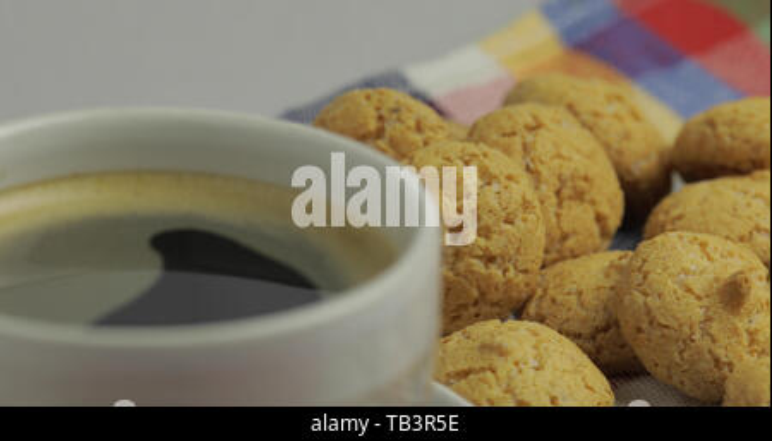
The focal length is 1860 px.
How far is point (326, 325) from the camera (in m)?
0.28
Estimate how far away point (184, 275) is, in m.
0.31
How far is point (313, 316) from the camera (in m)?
0.28
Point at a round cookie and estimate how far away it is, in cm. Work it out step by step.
Pixel: (496, 239)
Edges: (482, 144), (493, 318)
Apparent size = √((493 − 482)² + (318 − 144)²) = 174 px
Real size ≈ 3.7 cm
Distance = focal length × real size / apparent size = 1860 × 3.7 / 174 = 39.6 cm
